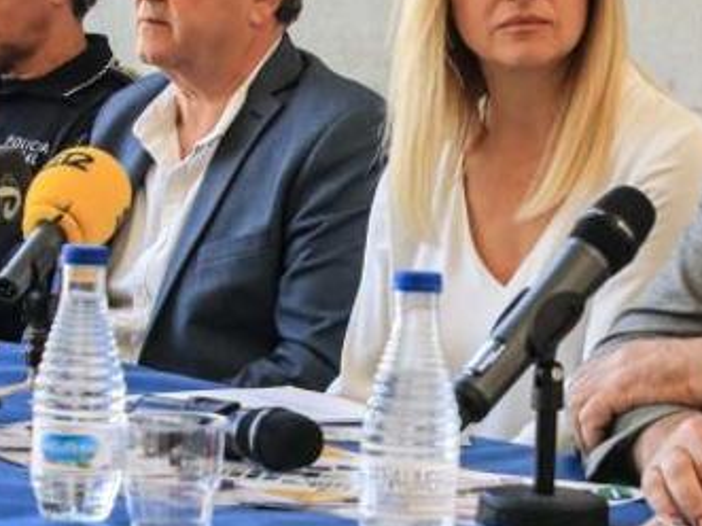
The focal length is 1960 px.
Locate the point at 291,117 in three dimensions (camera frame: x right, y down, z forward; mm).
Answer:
(-88, -217, 2924)

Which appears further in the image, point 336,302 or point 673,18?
point 673,18

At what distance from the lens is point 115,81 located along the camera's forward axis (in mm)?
3575

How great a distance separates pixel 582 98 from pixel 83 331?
979 millimetres

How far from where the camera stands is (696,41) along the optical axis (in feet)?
12.3

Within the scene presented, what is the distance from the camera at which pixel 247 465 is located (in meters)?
1.74

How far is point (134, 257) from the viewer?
118 inches

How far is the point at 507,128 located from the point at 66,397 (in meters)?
1.02

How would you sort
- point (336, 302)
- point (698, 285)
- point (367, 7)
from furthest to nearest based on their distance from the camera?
point (367, 7) > point (336, 302) > point (698, 285)

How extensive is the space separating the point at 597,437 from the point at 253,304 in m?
1.11

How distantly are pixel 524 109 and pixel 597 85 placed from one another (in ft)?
0.34

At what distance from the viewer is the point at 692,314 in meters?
1.92

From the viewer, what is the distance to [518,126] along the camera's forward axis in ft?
8.17

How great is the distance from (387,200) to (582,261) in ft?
3.45

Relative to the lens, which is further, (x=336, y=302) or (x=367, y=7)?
(x=367, y=7)

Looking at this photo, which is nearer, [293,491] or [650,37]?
[293,491]

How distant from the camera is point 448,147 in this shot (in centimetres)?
250

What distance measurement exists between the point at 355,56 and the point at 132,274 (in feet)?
5.44

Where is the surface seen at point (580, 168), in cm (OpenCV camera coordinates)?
(28, -12, 240)

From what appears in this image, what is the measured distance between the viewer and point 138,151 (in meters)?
3.13

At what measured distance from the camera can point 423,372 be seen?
1.44 metres

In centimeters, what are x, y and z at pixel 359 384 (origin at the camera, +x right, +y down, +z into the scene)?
(1, 15, 249)

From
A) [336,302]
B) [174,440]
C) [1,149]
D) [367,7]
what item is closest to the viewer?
[174,440]
